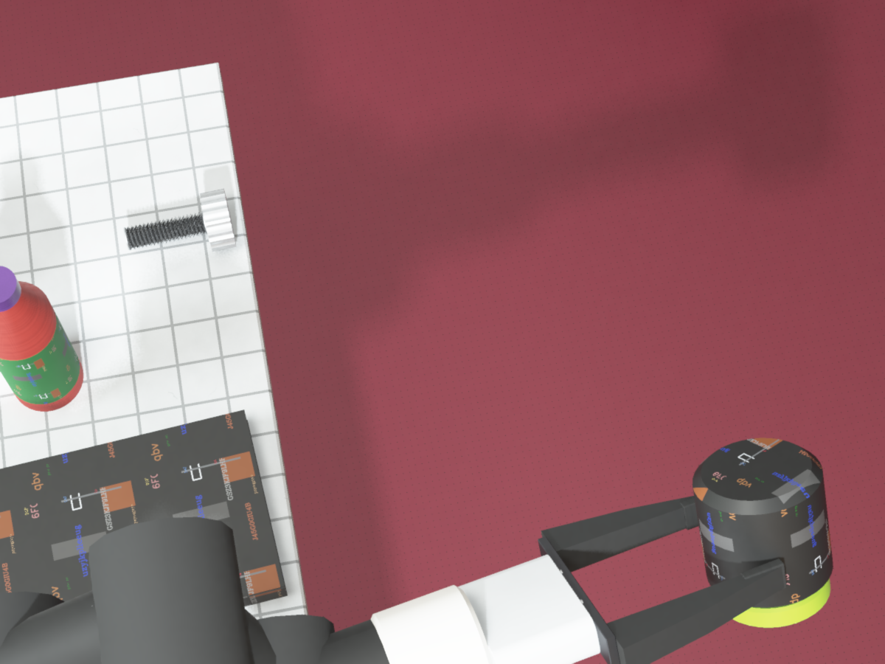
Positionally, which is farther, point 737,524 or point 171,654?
point 737,524

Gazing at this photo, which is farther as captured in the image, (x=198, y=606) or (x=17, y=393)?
(x=17, y=393)

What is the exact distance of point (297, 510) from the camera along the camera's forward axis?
2.046 metres

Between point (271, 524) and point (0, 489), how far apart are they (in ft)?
0.668

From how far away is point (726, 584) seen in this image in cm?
98.9

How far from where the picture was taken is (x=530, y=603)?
100.2 cm

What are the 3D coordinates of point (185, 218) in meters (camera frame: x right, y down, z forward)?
(-0.206, -0.091, 1.335)

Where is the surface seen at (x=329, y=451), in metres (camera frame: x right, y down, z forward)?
(-0.141, 0.149, 2.078)

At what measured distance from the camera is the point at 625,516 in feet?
3.509

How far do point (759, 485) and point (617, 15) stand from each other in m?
1.452

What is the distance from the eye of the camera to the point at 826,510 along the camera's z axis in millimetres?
1019

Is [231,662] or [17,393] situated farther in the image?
[17,393]

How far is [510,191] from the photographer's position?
87.87 inches

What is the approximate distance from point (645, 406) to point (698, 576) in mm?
228

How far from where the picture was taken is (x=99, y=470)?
125.3 centimetres

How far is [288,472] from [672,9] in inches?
33.93

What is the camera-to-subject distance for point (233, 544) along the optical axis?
0.965 metres
